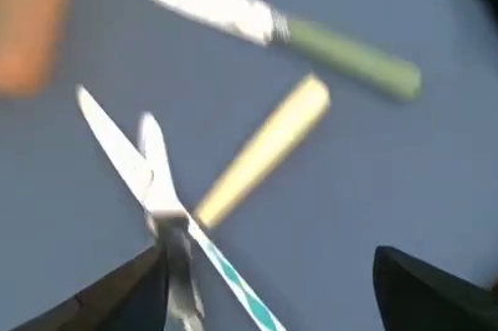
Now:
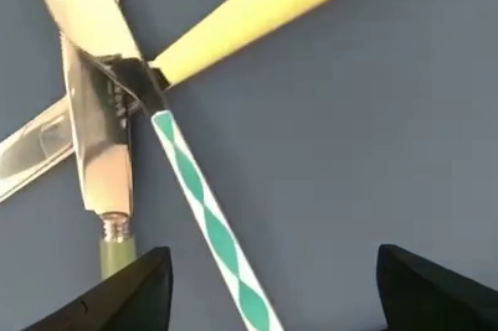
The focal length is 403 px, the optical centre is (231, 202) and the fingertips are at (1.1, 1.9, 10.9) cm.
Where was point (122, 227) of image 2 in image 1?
[196, 322]
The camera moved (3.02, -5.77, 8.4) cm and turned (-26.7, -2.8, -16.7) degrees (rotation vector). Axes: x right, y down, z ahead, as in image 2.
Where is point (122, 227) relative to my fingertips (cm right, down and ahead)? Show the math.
Match in image 1: (196, 322)
Lens distortion: small
Corrected for the turn = (196, 322) rotated by (26.7, 2.8, 16.7) degrees = (211, 121)
Disparity in y = 121 - 227 = -106 px
Pixels from centre = 121 - 202 = -81 px
Depth = (focal length * move down - pixels from centre * move ahead) / disparity = (403 * (-5.77) - (-81) * 8.4) / (-106) = (-2325.31 - (-680.4)) / (-106) = -1644.91 / (-106) = 15.5 cm
Right of the camera = (x - centre x) * depth / focal length = (122 - 231) * 15.5 / 403 = -4.2 cm
Down from the camera = (y - centre y) * depth / focal length = (227 - 202) * 15.5 / 403 = 1.0 cm
Offset = (right, down, depth) - fingertips = (-4.2, 1.0, 15.5) - (1.1, 1.9, 10.9) = (-5.3, -0.9, 4.6) cm
Between the fingers? no
